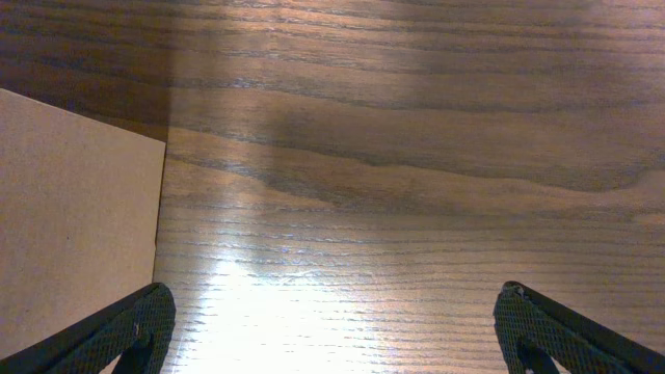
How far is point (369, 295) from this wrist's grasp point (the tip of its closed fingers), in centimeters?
6.0

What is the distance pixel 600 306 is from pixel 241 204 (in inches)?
6.62

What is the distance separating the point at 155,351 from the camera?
89 mm

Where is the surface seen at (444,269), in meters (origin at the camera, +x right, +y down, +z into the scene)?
(0.051, 0.038, 0.151)

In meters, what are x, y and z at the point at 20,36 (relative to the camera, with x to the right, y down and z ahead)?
(-0.141, -0.068, 0.153)

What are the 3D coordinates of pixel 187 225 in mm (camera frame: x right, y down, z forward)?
(-64, 18, 151)

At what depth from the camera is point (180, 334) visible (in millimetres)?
149

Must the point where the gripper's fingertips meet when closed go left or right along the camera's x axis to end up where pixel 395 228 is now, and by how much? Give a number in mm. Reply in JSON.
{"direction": "right", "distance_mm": 30}

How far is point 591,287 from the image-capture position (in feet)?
0.49

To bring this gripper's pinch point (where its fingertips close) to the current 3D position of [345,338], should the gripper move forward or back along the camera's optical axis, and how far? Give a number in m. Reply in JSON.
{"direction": "forward", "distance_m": 0.055}

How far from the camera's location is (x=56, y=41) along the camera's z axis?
153 millimetres

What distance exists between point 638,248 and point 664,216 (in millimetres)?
19

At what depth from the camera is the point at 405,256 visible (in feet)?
0.49

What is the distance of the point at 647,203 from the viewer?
15.2 cm

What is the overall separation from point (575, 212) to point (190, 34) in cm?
19.3

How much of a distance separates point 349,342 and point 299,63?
127mm

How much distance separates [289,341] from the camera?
0.15 metres

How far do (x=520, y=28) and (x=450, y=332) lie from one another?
143 millimetres

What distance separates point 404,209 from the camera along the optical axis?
15.2 centimetres

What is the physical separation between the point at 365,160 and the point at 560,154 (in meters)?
0.09

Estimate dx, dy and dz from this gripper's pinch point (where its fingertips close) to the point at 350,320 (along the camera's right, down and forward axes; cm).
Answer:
(1.0, 2.5, 5.5)

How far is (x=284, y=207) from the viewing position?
15.1 centimetres
